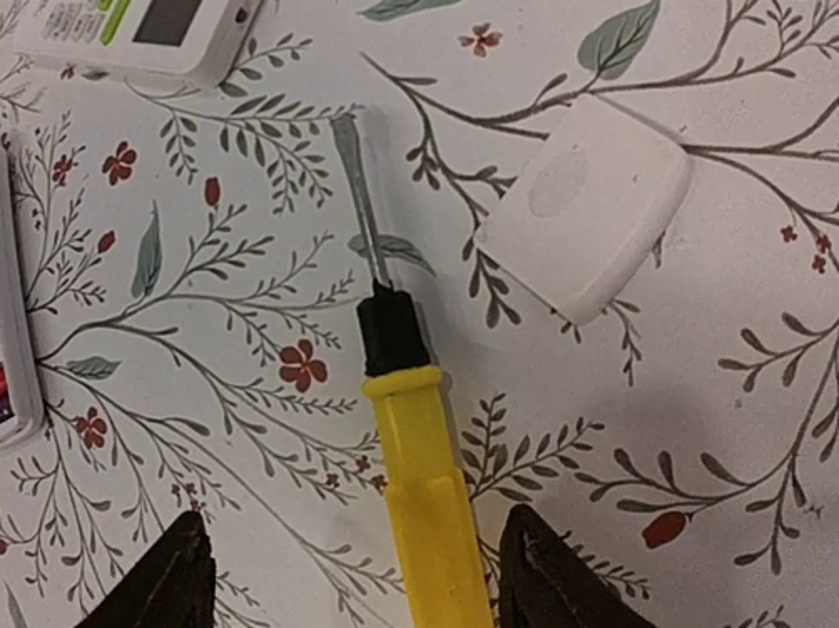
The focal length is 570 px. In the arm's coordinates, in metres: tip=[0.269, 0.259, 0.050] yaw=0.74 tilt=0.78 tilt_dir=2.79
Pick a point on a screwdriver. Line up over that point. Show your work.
Screwdriver: at (432, 515)
Spot straight below the gripper: (404, 505)
Error right in the image ≈ 0.006 m
Error up in the image ≈ -0.002 m
Image right, in the arm's axes = (cos(yaw), sin(yaw)) = (cos(0.74), sin(0.74)) = (0.738, 0.674)
Image up, in the arm's axes = (-sin(yaw), cos(yaw)) = (-0.674, 0.738)
Move = error right * image right + error up * image up = 0.006 * (0.738, 0.674) + (-0.002) * (-0.674, 0.738) = (0.006, 0.003) m
Goal = tip + move = (0.269, 0.259) + (0.006, 0.003) = (0.275, 0.262) m
Length of the move = sqrt(0.006^2 + 0.003^2) = 0.007 m
Lined up before moving (within 0.02 m)? 0.007 < 0.02, so yes
